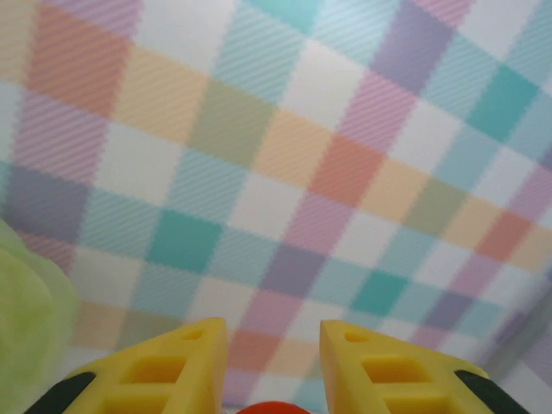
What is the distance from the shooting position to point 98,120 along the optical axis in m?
0.383

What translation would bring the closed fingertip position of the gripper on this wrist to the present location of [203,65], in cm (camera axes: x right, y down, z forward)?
(-7.8, -19.7, 28.8)

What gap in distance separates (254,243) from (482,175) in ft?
1.228

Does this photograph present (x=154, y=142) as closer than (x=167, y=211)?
Yes

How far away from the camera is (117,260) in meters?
0.461

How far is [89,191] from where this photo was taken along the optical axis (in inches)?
16.32

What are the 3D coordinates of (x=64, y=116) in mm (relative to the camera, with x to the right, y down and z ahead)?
(-230, -102, 374)

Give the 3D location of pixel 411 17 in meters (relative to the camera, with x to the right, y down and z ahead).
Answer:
(0.171, -0.231, 0.406)

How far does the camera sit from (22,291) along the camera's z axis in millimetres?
305

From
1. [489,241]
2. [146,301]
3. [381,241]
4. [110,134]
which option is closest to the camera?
[110,134]

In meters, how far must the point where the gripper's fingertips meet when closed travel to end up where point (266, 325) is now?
0.504

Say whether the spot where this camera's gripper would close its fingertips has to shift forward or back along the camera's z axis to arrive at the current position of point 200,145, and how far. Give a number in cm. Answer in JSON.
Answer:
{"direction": "forward", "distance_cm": 32.7}

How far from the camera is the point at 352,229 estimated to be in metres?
0.523

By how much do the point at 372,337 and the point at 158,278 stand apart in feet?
1.496

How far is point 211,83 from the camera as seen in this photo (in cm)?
39.1

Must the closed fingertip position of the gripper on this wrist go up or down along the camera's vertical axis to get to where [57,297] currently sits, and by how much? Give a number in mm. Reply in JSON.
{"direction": "down", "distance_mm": 42}

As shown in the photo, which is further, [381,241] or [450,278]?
[450,278]

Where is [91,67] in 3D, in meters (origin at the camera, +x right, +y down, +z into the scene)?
(-0.192, -0.151, 0.360)

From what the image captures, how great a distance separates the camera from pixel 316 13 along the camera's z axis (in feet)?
1.255

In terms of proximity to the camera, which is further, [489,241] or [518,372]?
[518,372]

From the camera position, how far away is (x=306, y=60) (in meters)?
0.402

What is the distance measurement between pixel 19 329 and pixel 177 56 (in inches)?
12.42

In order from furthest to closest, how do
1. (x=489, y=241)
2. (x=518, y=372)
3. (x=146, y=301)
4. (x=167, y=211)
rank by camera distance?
(x=518, y=372), (x=489, y=241), (x=146, y=301), (x=167, y=211)

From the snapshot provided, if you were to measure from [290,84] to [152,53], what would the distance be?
0.524 ft

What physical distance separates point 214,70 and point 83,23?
0.138 metres

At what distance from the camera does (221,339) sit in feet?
0.272

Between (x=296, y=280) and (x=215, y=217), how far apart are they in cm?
17.3
